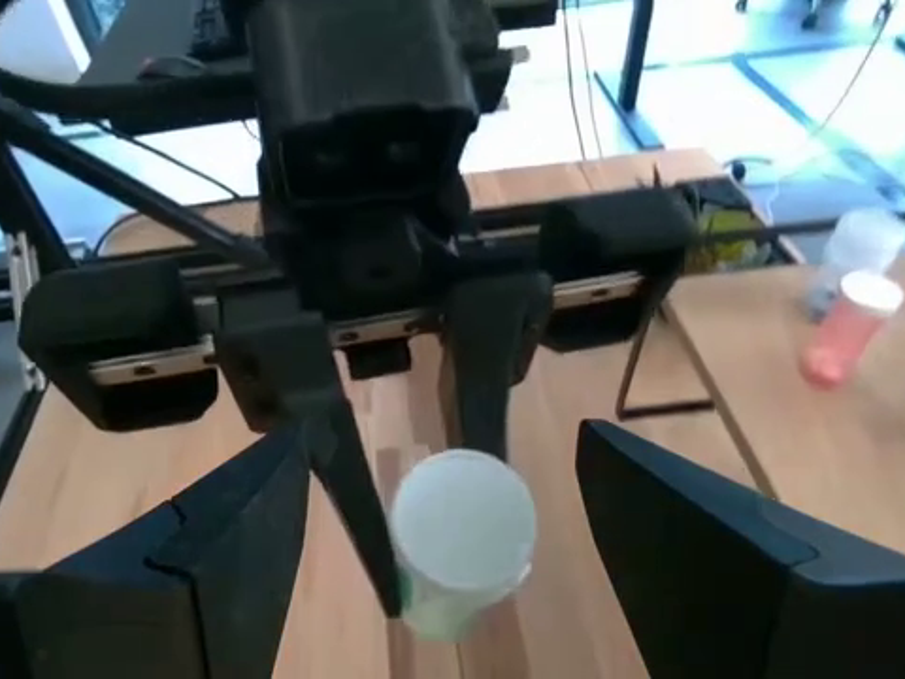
[request] How far are the gripper fingertips from the white bottle at (866, 242)? Reply in plain English.
[reply] The straight-line distance between the gripper tips and the white bottle at (866, 242) is 338 mm.
[request] How far should you strafe to line up with the white cap at (870, 291)? Reply in plain English.
[reply] The horizontal offset in the image from the tool tip to the white cap at (870, 291) is 220 mm right.
[request] Advance the TCP 80 mm along its approach direction: would it remain short of the white cap at (870, 291)? Yes or no?
[reply] yes
